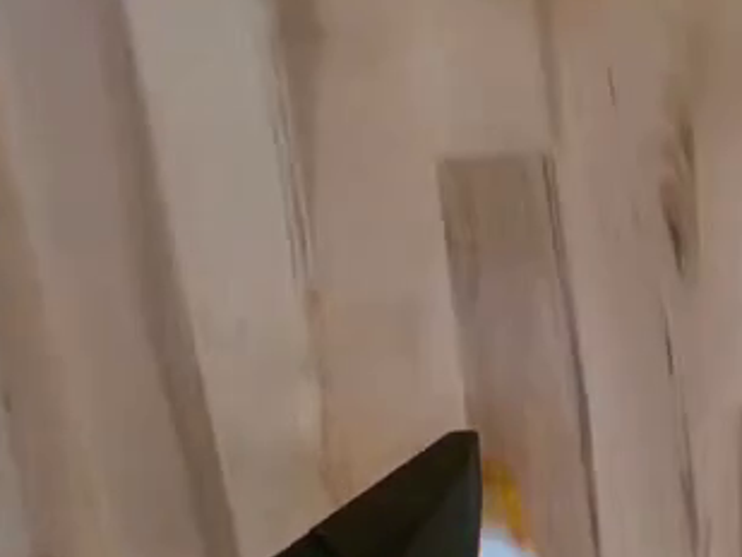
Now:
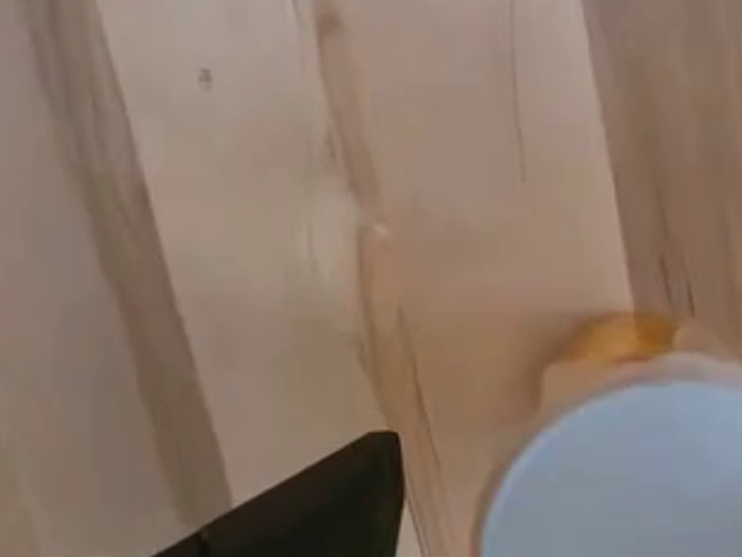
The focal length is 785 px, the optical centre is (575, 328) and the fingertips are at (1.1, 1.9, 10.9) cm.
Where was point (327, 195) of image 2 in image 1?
[305, 381]
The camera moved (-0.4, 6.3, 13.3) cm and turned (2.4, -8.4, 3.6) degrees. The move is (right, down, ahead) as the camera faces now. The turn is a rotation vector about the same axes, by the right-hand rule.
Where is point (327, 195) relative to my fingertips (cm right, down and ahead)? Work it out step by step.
Match in image 1: (305, 381)
Lens distortion: small
Without the rotation = (305, 381) rotated by (-2.4, 8.4, -3.6) degrees = (432, 424)
Disparity in y = 424 - 195 = 229 px
Pixels from centre = 424 - 328 = 96 px
Depth = (focal length · move down - pixels from centre · move ahead) / disparity = (785 · 6.3 - 96 · 13.3) / 229 = (4945.5 - 1276.8) / 229 = 3668.7 / 229 = 16.0 cm
Right of the camera = (x - centre x) · depth / focal length = (327 - 575) · 16.0 / 785 = -5.1 cm
Down from the camera = (y - centre y) · depth / focal length = (195 - 328) · 16.0 / 785 = -2.7 cm
Offset = (right, down, depth) - fingertips = (-5.1, -2.7, 16.0) - (1.1, 1.9, 10.9) = (-6.2, -4.6, 5.1) cm
Is that point where the fingertips would close? no
